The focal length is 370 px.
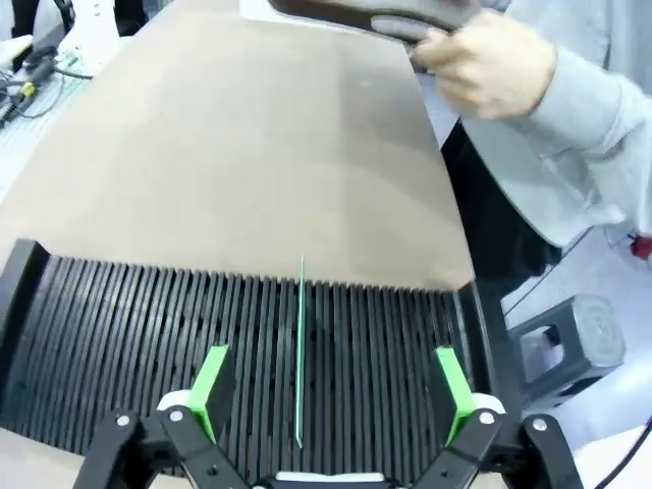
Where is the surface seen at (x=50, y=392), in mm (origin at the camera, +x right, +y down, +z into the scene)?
(-231, 117, 227)

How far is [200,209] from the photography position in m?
0.379

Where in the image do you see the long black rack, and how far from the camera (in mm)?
[123, 337], 268 mm

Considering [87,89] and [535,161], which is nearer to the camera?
[535,161]

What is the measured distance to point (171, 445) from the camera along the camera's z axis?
0.084 metres

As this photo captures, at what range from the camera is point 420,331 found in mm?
318

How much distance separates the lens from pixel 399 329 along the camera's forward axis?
0.318m

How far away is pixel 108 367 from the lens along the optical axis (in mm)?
251

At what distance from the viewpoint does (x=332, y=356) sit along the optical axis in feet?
0.968

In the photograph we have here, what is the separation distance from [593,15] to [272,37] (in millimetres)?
594

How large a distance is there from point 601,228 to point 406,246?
2.187m

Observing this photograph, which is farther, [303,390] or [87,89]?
[87,89]

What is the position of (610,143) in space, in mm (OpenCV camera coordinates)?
(255, -98, 244)

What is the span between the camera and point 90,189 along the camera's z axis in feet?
1.218

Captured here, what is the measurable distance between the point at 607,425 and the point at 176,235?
182.3 cm

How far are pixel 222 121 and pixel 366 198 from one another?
227mm

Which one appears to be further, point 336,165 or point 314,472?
point 336,165

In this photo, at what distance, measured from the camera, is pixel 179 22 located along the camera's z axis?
667mm
